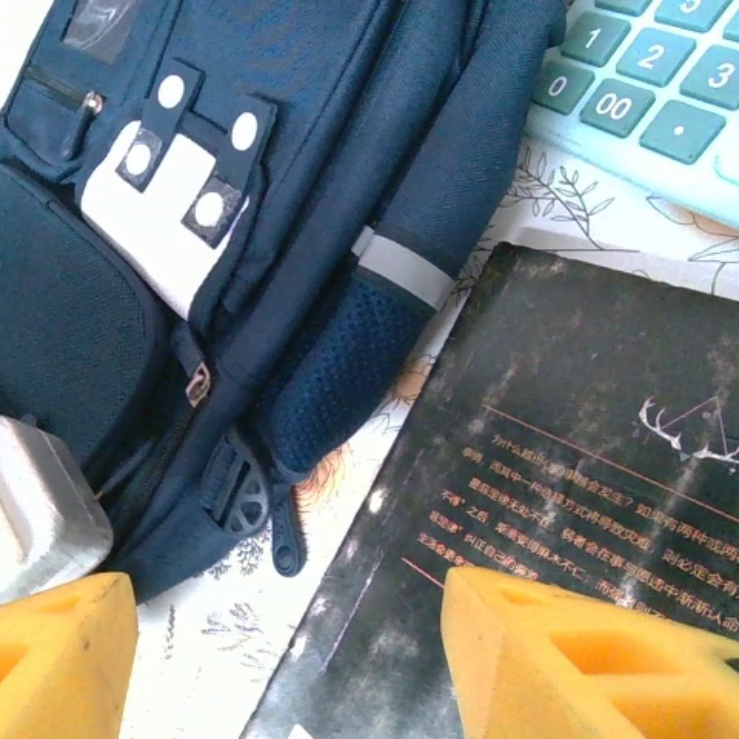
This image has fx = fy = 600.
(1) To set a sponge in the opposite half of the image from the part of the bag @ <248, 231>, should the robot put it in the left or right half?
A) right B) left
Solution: A
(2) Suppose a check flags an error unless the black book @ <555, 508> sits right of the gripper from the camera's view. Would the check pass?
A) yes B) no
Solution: A
